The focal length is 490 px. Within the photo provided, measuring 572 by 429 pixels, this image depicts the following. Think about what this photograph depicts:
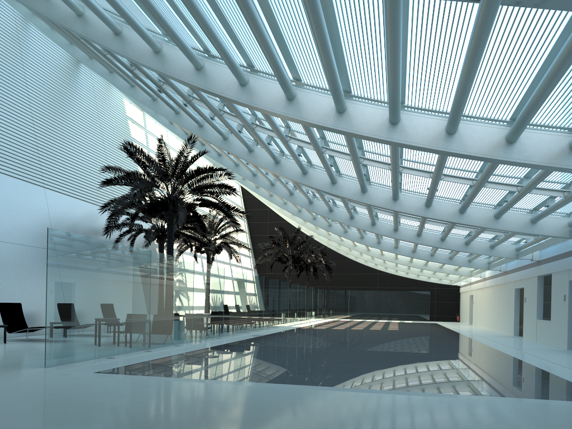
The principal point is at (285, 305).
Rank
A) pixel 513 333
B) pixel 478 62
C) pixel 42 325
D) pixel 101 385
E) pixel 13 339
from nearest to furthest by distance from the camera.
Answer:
pixel 478 62
pixel 101 385
pixel 13 339
pixel 42 325
pixel 513 333

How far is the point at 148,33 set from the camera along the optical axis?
8818mm

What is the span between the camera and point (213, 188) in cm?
1666

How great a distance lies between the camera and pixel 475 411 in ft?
20.1

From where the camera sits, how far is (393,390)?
25.5 ft

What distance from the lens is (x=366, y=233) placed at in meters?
26.7

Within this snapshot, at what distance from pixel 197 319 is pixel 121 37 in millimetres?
8756

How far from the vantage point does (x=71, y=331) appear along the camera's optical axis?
9907 mm

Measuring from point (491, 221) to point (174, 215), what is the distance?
10001 millimetres

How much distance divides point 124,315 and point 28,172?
10.4 meters

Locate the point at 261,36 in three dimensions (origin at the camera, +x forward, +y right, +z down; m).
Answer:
(6.72, -0.34, -3.70)

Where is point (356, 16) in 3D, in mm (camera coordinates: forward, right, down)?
(6132, 890, -3635)

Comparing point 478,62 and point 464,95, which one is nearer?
point 478,62

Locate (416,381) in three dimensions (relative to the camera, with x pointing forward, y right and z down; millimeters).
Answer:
(8759, 2346, 1379)

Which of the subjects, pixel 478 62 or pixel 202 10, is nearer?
pixel 478 62

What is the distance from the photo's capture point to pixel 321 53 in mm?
6565

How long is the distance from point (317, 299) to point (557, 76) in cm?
3475

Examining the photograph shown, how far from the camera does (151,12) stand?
24.2 ft

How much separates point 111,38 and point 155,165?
4.96 m

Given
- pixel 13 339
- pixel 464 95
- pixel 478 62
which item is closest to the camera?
pixel 478 62

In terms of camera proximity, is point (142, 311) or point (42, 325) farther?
point (42, 325)

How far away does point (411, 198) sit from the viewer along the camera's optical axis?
1426 cm

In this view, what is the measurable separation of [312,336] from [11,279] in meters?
11.4
